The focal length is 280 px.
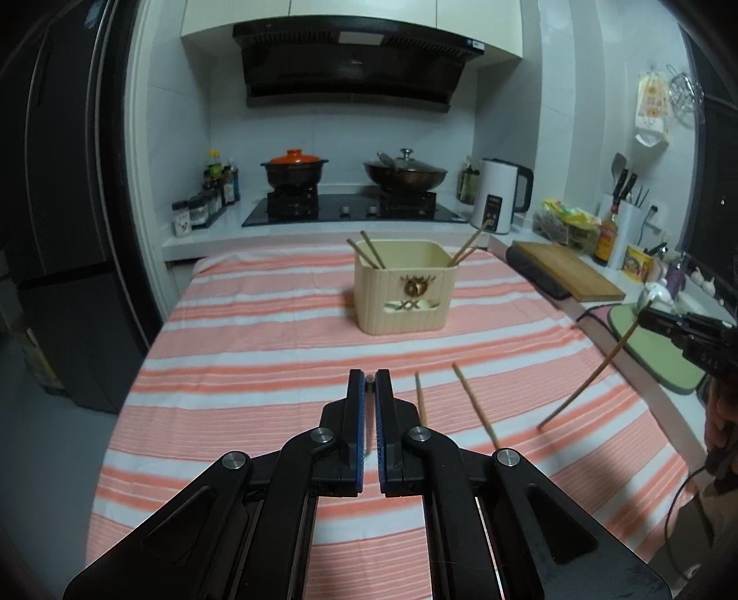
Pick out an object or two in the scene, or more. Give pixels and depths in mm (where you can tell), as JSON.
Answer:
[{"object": "cream utensil holder", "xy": [400, 286], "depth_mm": 437}, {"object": "chopstick", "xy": [368, 418]}, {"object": "striped cloth", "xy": [258, 351], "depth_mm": 427}, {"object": "clay pot", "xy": [295, 169], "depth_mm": 860}, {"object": "kettle", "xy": [501, 194], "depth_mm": 776}]

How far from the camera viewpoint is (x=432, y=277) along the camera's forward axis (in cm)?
43.8

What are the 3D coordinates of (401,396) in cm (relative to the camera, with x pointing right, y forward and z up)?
(4.8, 37.3, -12.4)

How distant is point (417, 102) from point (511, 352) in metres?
1.191

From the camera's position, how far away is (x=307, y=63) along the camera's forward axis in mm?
769

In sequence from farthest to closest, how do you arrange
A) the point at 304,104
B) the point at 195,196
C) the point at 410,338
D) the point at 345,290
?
the point at 304,104 → the point at 195,196 → the point at 345,290 → the point at 410,338

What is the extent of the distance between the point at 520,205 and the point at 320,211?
68.1 centimetres

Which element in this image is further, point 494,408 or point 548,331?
point 548,331

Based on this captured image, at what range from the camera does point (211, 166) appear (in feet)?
3.062

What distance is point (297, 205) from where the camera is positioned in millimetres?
929

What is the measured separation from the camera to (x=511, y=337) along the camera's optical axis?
48.3 cm

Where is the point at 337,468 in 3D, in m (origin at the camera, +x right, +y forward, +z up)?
(-0.008, 0.070, -0.046)

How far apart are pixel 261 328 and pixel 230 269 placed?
0.279 metres

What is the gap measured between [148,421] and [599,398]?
2.301 ft

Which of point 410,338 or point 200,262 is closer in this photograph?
point 410,338

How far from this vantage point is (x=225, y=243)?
710 millimetres

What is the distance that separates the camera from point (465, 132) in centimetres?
116.2

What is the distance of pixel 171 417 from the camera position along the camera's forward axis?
0.300 m
